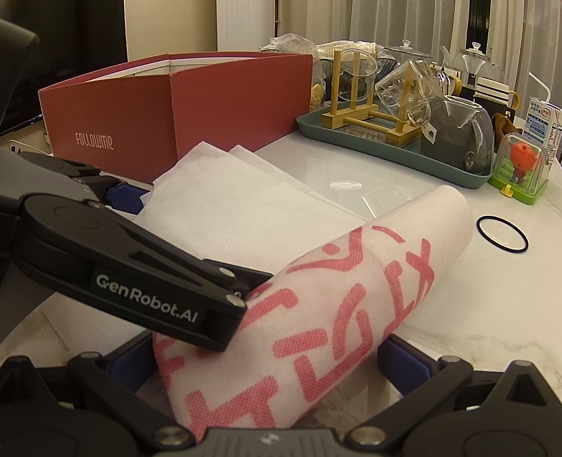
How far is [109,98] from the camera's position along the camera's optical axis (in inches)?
10.19

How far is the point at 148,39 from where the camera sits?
1626 millimetres

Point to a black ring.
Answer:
[502, 234]

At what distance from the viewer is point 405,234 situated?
0.494ft

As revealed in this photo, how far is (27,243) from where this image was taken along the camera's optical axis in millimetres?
66

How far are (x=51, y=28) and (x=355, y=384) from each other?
1832mm

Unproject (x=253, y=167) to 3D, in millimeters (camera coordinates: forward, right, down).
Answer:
(238, -20, -45)

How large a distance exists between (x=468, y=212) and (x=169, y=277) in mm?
177

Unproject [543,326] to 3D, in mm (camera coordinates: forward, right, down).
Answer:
(155, 169, 56)

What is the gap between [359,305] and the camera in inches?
4.72

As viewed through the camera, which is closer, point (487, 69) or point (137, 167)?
point (137, 167)

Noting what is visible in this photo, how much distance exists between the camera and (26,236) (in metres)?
0.07

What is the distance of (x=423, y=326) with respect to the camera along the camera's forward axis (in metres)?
0.16

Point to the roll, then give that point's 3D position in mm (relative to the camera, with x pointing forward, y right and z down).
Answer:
[312,315], at (114, 11, 31)

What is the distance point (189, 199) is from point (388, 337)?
5.66 inches

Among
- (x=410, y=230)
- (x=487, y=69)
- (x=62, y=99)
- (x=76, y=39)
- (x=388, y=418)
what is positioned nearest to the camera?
(x=388, y=418)

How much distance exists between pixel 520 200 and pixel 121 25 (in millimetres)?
1894

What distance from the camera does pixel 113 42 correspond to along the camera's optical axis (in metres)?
1.39

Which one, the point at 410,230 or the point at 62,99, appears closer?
the point at 410,230
